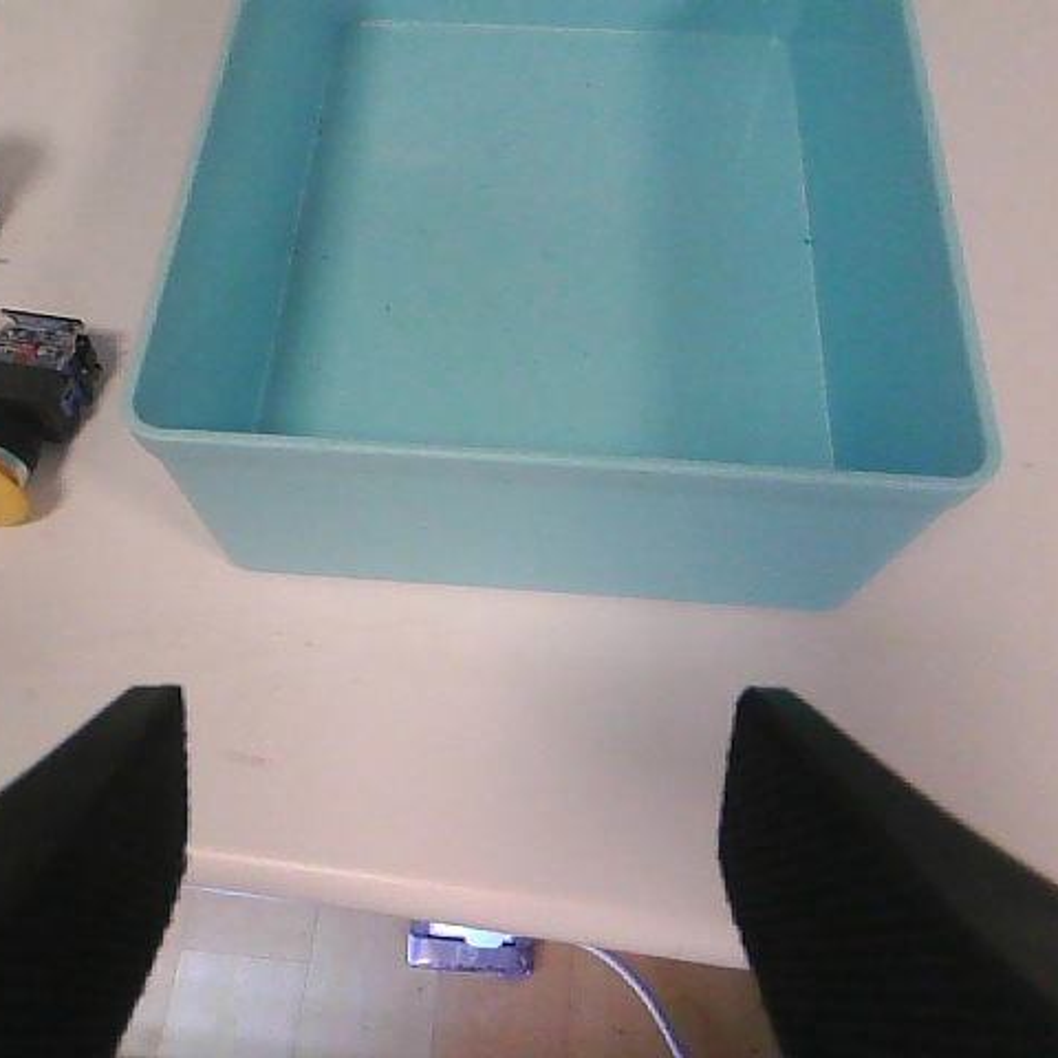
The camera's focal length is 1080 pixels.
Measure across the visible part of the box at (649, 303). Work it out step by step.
Actual span ≈ 23.4 cm
Opposite edges: (157, 303), (966, 303)
Span in pixels = 966 - 157 = 809 px
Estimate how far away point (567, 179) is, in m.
0.476
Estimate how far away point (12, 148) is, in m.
0.490
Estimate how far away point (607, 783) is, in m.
0.353
